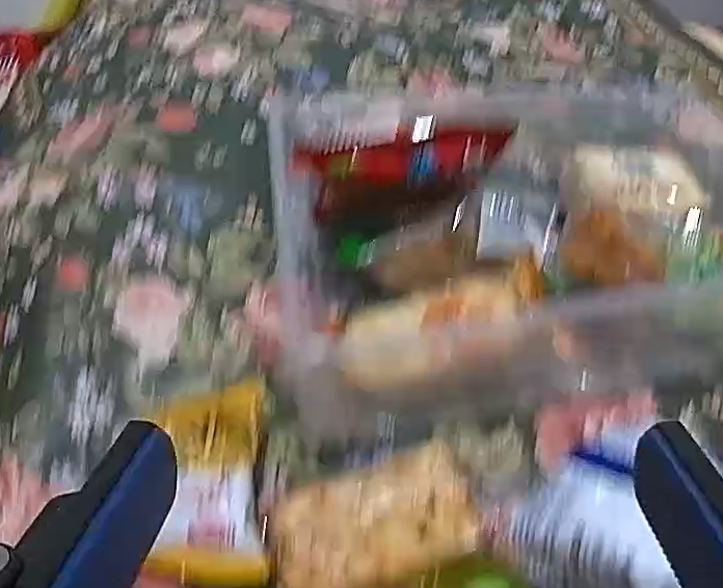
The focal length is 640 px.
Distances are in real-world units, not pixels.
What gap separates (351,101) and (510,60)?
232 millimetres

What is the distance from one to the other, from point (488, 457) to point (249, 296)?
14.7cm

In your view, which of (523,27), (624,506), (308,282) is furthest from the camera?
(523,27)

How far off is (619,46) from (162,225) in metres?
0.437

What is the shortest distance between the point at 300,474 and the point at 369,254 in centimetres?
9.9

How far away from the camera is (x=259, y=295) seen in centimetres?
32.7

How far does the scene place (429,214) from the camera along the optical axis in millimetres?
282

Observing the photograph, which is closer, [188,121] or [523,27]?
[188,121]

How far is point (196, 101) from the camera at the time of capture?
401 millimetres

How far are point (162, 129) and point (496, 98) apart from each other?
20.4 cm

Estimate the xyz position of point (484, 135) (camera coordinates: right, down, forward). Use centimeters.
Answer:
(5.1, -6.6, 25.6)

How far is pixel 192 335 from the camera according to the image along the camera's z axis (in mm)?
307

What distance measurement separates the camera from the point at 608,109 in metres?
0.337

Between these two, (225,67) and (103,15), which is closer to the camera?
(225,67)

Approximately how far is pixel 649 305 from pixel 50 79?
603 mm

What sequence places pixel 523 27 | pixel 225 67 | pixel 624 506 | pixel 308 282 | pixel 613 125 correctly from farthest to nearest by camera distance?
pixel 523 27 > pixel 225 67 > pixel 613 125 > pixel 308 282 > pixel 624 506

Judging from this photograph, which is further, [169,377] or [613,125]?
[613,125]

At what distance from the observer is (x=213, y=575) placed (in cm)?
21.1

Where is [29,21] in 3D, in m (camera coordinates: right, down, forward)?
(-0.766, -0.600, 1.214)

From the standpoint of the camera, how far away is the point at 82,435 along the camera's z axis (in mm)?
261

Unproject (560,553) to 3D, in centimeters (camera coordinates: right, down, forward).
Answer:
(6.3, 8.5, 18.8)

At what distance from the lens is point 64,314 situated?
290mm

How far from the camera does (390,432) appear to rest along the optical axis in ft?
0.850
